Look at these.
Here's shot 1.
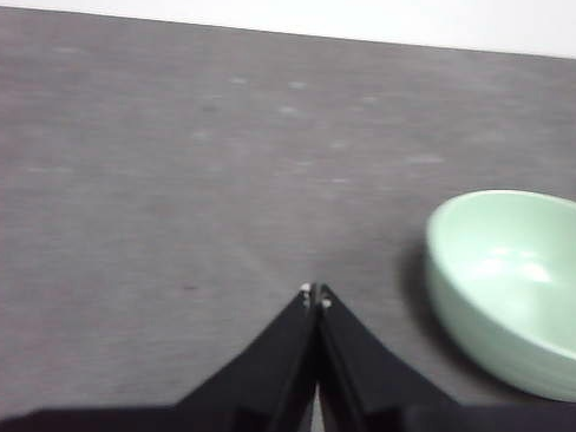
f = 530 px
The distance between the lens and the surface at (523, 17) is 31 in.
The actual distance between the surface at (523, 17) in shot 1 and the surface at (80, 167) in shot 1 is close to 27 in.
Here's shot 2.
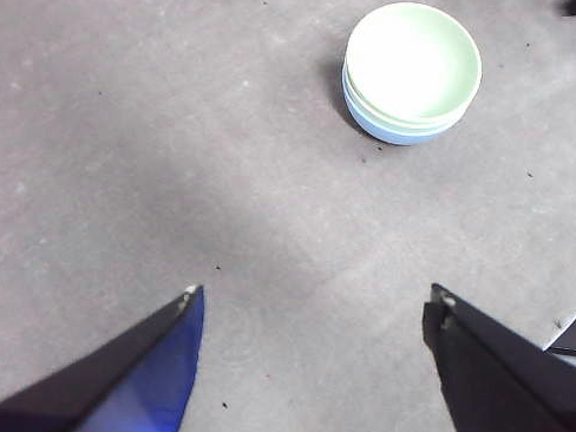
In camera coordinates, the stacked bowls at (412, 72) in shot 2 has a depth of 24 in.
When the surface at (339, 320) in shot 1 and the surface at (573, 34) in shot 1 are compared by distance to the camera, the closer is the surface at (339, 320) in shot 1.
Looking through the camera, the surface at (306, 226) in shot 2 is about 22 in away.
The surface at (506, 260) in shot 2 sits 21 in from the camera.
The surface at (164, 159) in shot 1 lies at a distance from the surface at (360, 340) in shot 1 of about 14 in.
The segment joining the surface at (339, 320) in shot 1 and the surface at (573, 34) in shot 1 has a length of 34 in.
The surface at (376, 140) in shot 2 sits 23 in from the camera.
